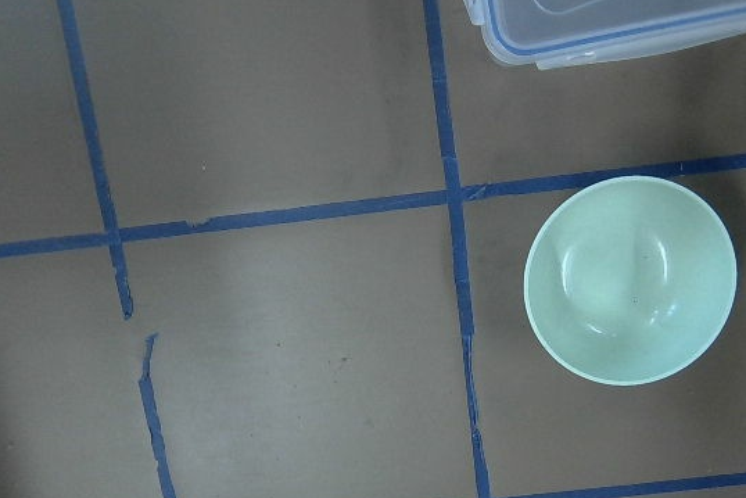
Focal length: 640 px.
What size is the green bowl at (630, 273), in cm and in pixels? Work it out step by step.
Actual size ≈ 13.3 cm
Edge pixels: (524, 280), (735, 280)
Size in the image = 735 − 524 = 211 px
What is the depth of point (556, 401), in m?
0.486
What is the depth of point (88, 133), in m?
0.446
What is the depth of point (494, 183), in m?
0.451
